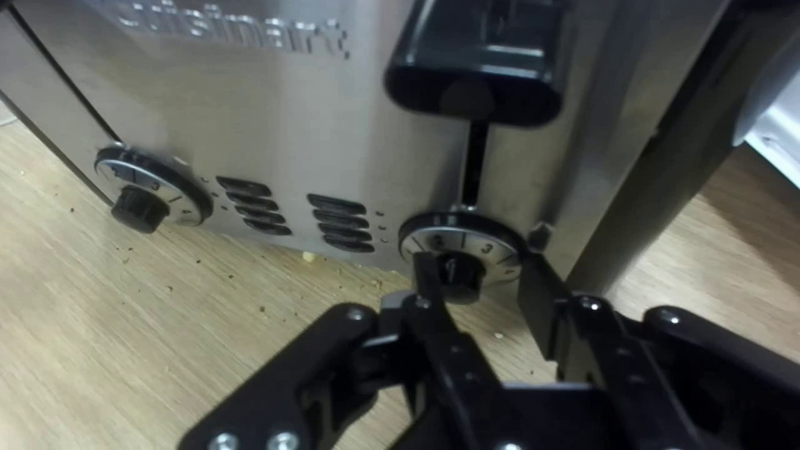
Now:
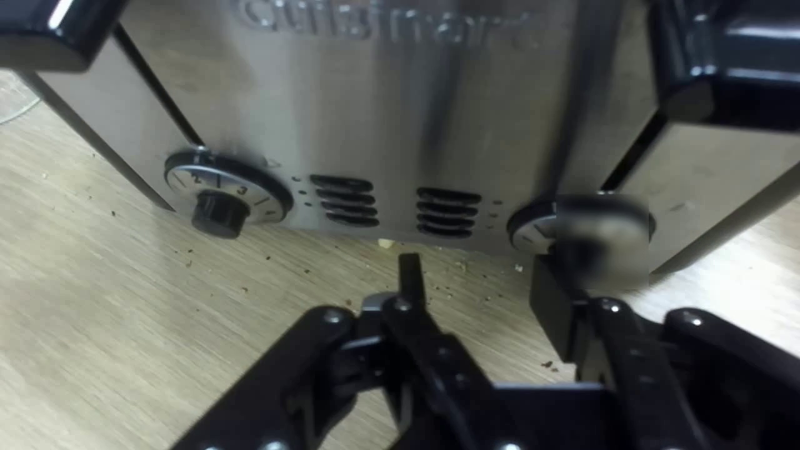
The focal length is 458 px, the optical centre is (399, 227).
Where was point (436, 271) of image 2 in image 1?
[351, 287]
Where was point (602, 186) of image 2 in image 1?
[462, 200]
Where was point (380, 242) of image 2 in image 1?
[304, 255]
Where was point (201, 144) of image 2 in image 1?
[118, 140]
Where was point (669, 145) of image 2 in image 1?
[501, 157]
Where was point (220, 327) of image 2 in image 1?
[139, 321]
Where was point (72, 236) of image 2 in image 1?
[31, 227]
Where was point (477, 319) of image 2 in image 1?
hidden
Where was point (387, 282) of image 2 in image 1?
[303, 293]
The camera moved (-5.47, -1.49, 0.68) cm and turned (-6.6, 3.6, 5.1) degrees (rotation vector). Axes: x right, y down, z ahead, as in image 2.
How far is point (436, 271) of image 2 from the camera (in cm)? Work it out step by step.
In image 1: (351, 287)
Lens distortion: small
Without the rotation = (351, 287) rotated by (6.6, -3.6, -5.1) degrees = (325, 240)
Parallax in x = 325 − 436 = -111 px
Pixels from centre = 325 − 399 = -74 px
Depth = (focal length × move right − pixels from centre × move ahead) / parallax = (458 × (-5.47) − (-74) × 0.68) / (-111) = (-2505.26 − (-50.32)) / (-111) = -2454.94 / (-111) = 22.1 cm
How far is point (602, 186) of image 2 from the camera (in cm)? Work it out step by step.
In image 1: (462, 200)
Lens distortion: small
Without the rotation = (462, 200) rotated by (6.6, -3.6, -5.1) degrees = (429, 143)
Parallax in x = 429 − 602 = -173 px
Pixels from centre = 429 − 399 = 30 px
Depth = (focal length × move right − pixels from centre × move ahead) / parallax = (458 × (-5.47) − 30 × 0.68) / (-173) = (-2505.26 − 20.4) / (-173) = -2525.66 / (-173) = 14.6 cm
